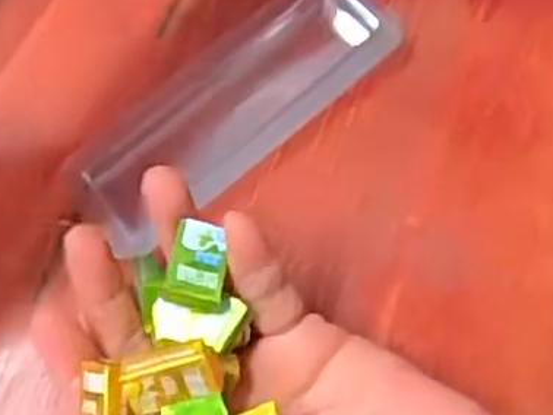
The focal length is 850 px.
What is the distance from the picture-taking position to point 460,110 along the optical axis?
0.326 metres

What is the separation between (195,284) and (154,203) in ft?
0.097

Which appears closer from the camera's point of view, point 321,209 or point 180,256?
point 180,256

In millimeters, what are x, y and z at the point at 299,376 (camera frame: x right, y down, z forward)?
(6, 50, 262)

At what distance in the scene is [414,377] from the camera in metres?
0.257

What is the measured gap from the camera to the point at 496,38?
34.0 cm

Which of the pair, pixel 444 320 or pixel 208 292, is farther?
pixel 444 320

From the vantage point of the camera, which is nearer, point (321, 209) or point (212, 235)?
point (212, 235)

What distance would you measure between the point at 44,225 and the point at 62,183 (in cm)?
1.7

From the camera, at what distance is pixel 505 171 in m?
0.318

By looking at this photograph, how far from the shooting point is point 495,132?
324 mm

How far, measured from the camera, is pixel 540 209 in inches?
12.45

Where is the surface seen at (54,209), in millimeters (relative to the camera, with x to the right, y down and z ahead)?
(-81, 1, 307)

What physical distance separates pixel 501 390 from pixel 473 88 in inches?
4.40

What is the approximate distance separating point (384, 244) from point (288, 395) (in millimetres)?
72

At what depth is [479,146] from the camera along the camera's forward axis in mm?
321

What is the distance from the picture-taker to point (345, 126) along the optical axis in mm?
323

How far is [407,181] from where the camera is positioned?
315mm

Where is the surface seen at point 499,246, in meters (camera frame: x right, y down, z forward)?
(0.079, 0.013, 0.312)

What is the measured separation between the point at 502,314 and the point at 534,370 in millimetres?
20

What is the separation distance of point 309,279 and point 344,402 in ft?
0.190
